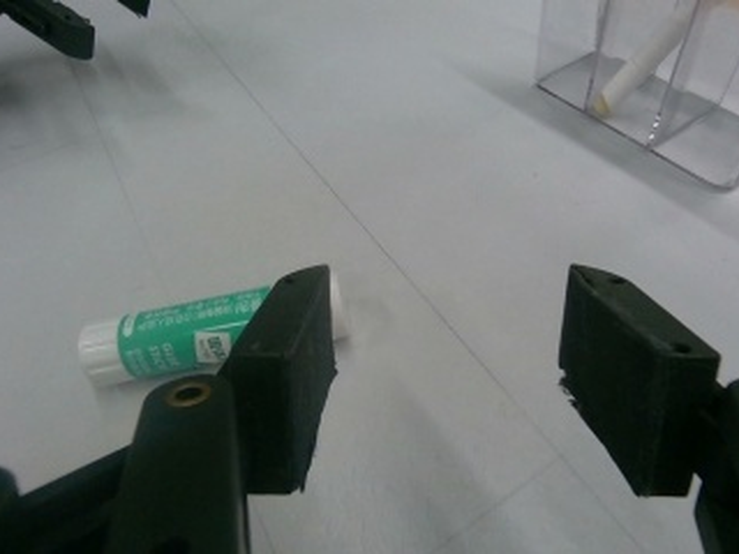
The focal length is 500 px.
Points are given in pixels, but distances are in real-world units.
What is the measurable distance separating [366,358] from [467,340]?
4.0 centimetres

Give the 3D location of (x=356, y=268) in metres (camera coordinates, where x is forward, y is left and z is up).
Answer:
(0.223, 0.005, 0.004)

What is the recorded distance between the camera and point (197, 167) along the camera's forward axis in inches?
11.30

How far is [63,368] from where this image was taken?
0.213 m

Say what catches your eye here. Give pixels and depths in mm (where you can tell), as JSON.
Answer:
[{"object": "glue stick", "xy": [174, 338], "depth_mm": 184}, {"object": "white stick", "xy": [643, 63], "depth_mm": 220}, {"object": "clear holder", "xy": [689, 88]}]

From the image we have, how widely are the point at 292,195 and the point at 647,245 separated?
17.0 centimetres

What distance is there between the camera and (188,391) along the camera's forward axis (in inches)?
2.81

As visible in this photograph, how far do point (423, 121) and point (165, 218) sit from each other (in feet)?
0.489

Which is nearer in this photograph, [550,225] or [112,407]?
[112,407]

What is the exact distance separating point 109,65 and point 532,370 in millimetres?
367

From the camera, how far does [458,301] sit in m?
0.204

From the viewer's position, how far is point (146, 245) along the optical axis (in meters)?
0.252

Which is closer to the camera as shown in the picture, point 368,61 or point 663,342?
point 663,342

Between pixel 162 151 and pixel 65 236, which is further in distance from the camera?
pixel 162 151

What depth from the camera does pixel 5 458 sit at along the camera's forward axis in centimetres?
19.1

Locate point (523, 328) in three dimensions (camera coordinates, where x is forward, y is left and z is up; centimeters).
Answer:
(19.1, -6.0, -2.0)

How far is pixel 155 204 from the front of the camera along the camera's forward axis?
272 millimetres

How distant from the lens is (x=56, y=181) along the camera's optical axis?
11.65 inches
